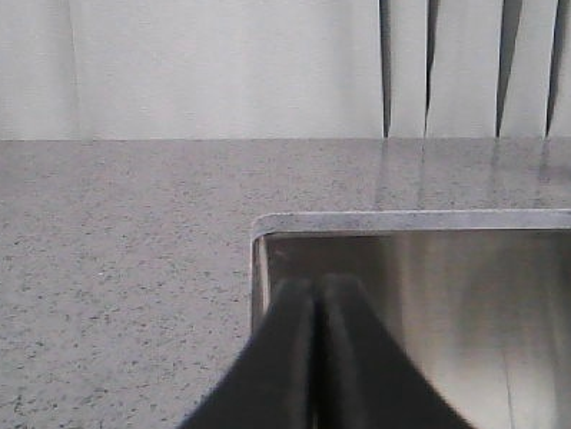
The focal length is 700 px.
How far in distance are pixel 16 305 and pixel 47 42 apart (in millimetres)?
300

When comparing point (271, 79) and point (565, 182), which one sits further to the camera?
point (271, 79)

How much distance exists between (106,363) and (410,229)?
241mm

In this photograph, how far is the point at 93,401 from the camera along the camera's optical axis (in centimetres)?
31.2

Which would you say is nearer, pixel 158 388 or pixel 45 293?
pixel 158 388

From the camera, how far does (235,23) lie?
0.607 m

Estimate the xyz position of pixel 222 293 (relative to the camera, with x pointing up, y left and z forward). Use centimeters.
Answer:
(-4.3, 3.4, 39.3)

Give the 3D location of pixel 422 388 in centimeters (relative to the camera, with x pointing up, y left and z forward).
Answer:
(-2.0, -1.6, 8.4)

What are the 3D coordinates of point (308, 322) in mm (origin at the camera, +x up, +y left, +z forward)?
(-15, -3, 100)

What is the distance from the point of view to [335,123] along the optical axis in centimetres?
64.7

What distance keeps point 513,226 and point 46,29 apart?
1.354ft

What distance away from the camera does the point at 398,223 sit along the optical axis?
0.498m

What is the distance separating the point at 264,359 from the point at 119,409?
23.5 centimetres

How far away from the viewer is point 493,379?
21.28 inches

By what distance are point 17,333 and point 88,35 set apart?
0.323 meters

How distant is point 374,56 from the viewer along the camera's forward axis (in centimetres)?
61.8

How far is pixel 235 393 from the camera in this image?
8.3 centimetres

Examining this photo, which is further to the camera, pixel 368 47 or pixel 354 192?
pixel 368 47

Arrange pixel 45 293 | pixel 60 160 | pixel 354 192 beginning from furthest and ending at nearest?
pixel 60 160, pixel 354 192, pixel 45 293

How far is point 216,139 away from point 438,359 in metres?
0.272

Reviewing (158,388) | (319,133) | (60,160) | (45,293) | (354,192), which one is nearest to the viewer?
(158,388)

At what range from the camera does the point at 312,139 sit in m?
0.645

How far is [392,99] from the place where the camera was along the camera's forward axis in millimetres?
639
